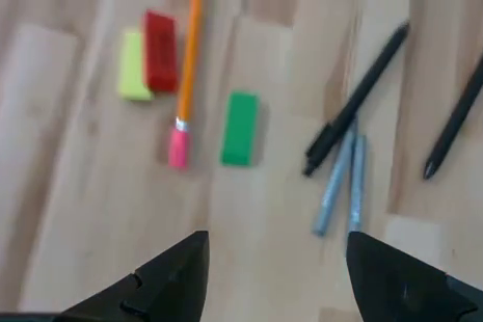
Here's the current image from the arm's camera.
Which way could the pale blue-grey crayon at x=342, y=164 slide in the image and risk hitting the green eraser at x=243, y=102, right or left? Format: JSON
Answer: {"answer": "left"}
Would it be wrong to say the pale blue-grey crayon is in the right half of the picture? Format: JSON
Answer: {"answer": "no"}
